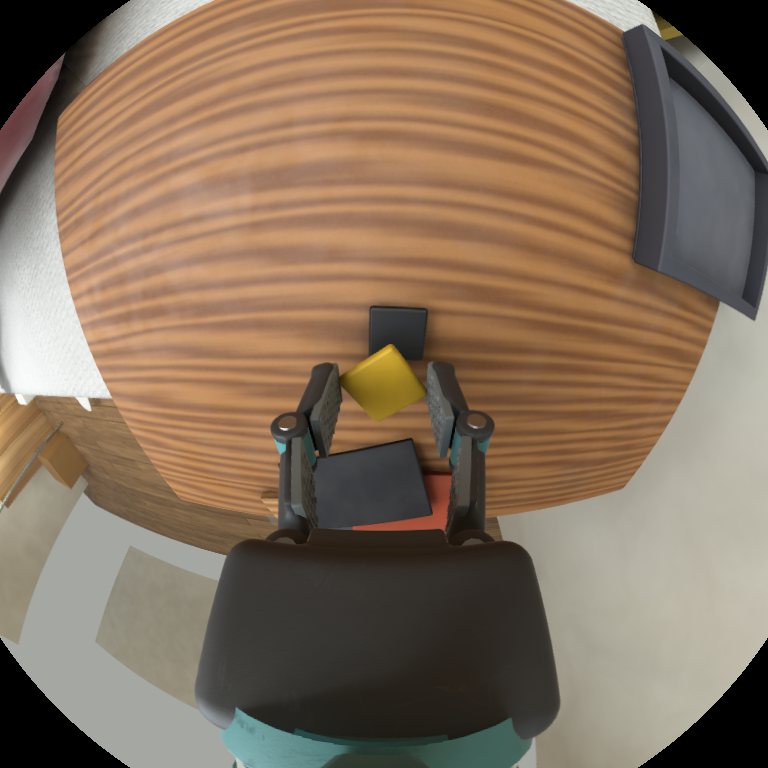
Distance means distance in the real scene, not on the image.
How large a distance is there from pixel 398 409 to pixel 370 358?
3.4 cm

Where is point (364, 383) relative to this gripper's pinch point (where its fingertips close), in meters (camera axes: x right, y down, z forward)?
(-0.010, -0.006, 0.005)

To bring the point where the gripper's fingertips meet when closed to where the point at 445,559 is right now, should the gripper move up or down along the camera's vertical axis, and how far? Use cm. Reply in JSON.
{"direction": "down", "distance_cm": 2.9}

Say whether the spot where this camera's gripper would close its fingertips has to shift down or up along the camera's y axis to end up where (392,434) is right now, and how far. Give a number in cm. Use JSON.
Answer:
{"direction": "down", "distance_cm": 3.4}

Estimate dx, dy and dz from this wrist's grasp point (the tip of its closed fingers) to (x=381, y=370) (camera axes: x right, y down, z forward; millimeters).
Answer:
(-1, -13, 1)

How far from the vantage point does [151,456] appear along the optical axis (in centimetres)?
26.0

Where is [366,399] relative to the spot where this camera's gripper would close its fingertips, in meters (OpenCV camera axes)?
(-0.009, 0.002, 0.011)

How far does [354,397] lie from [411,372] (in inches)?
1.31

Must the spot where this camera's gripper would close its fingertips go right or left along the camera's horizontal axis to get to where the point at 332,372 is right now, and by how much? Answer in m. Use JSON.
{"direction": "left", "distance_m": 0.025}

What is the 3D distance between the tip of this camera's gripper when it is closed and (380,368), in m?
0.01

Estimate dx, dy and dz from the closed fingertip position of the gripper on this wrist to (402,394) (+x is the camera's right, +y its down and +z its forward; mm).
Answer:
(10, -1, 9)

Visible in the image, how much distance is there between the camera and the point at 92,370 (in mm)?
257

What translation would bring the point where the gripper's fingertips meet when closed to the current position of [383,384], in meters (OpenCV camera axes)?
(0.000, -0.006, 0.005)

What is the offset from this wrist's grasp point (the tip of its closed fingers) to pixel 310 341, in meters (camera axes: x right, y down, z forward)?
(-0.048, -0.034, 0.039)

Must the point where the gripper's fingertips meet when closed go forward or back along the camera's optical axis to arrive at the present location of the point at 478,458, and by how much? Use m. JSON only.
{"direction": "back", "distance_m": 0.043}

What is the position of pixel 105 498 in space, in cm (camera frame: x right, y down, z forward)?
(-368.8, 151.6, 210.4)

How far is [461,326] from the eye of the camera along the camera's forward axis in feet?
0.55

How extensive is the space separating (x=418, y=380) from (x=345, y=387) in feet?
0.12

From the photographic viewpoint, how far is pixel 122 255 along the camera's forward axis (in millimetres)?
129

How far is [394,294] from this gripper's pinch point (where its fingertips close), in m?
0.06
